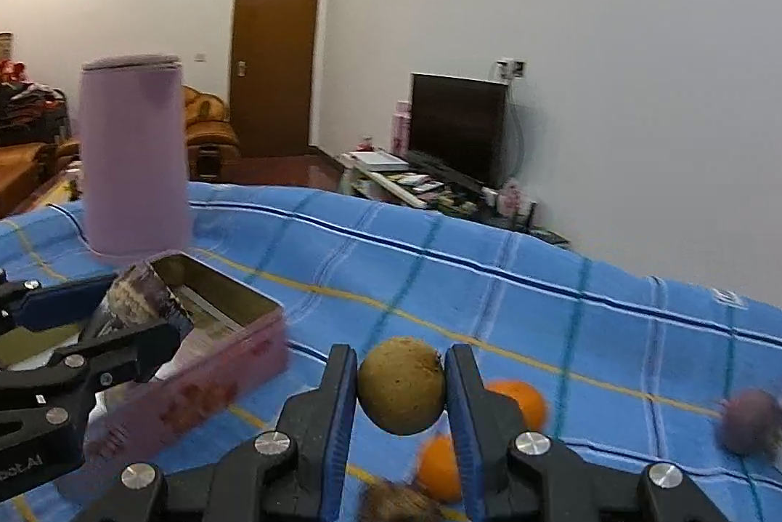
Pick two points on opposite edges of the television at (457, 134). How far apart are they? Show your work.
Actual size ≈ 43.6 cm
Endpoints: (455, 171), (461, 78)
Size in pixels = √((461 − 455)² + (171 − 78)²) = 93 px
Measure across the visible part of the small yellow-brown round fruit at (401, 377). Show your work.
Actual size ≈ 2.6 cm
Endpoints: (401, 336), (401, 435)
Size in pixels = 435 − 336 = 99 px
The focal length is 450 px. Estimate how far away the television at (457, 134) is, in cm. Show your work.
Depth = focal length × actual size ÷ size in pixels = 450 × 43.6 ÷ 93 = 211.0 cm
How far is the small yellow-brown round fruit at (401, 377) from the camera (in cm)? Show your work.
Depth = focal length × actual size ÷ size in pixels = 450 × 2.6 ÷ 99 = 11.8 cm
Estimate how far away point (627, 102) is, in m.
1.295
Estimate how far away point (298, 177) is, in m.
3.727
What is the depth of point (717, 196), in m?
1.036
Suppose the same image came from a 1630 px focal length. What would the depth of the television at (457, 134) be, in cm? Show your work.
Depth = focal length × actual size ÷ size in pixels = 1630 × 43.6 ÷ 93 = 764.2 cm
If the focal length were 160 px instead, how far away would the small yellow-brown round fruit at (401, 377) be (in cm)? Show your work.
Depth = focal length × actual size ÷ size in pixels = 160 × 2.6 ÷ 99 = 4.2 cm
